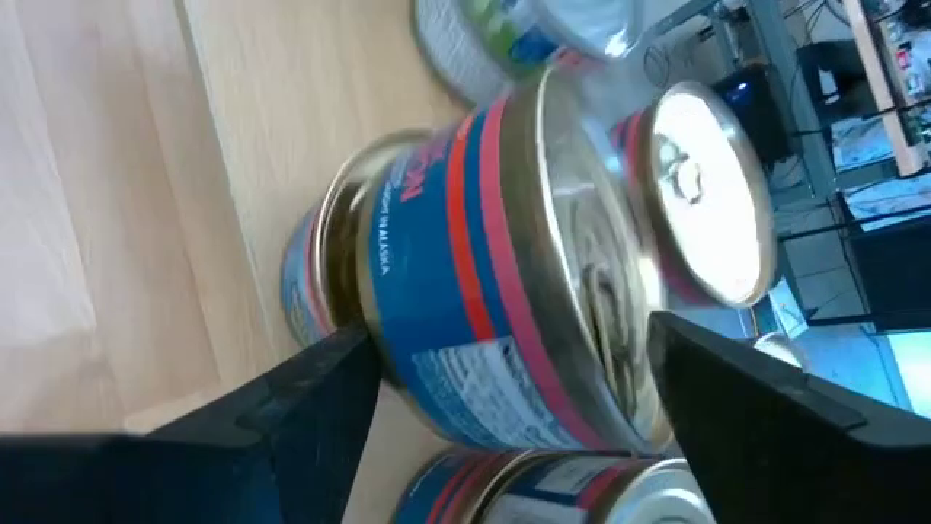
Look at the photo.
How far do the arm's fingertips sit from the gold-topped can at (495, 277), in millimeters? 33
